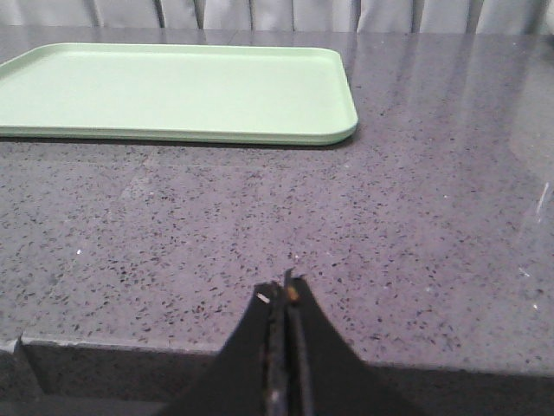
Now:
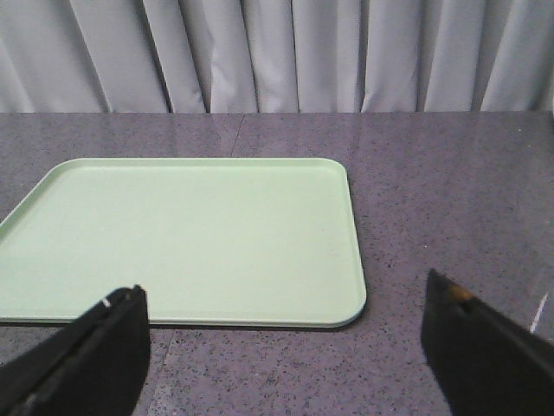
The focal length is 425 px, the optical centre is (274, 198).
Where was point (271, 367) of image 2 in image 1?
[256, 168]
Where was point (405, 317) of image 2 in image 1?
[397, 142]
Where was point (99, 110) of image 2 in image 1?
[90, 24]
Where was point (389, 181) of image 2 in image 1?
[384, 69]
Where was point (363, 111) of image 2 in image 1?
[359, 31]
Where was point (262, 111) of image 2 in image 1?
[256, 29]
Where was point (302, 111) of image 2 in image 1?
[297, 29]
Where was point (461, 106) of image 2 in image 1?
[456, 30]
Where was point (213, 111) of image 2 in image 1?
[206, 27]
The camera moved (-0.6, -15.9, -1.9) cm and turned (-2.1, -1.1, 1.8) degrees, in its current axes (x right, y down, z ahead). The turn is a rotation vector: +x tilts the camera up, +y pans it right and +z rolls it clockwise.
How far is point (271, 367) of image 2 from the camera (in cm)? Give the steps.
Match in image 1: (256, 168)
Lens distortion: small
Corrected for the turn = (256, 168) rotated by (2.1, 1.1, -1.8) degrees = (263, 153)
Parallax in y = 153 − 367 = -214 px
Pixels from centre = 153 − 198 = -45 px
Depth = (focal length × move down − pixels from centre × move ahead) / parallax = (425 × (-15.9) − (-45) × (-1.9)) / (-214) = (-6757.5 − 85.5) / (-214) = -6843 / (-214) = 32.0 cm
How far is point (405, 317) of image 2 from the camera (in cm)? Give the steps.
Match in image 1: (397, 142)
Lens distortion: small
Corrected for the turn = (397, 142) rotated by (2.1, 1.1, -1.8) degrees = (405, 122)
Parallax in y = 122 − 317 = -195 px
Pixels from centre = 122 − 198 = -76 px
Depth = (focal length × move down − pixels from centre × move ahead) / parallax = (425 × (-15.9) − (-76) × (-1.9)) / (-195) = (-6757.5 − 144.4) / (-195) = -6901.9 / (-195) = 35.4 cm
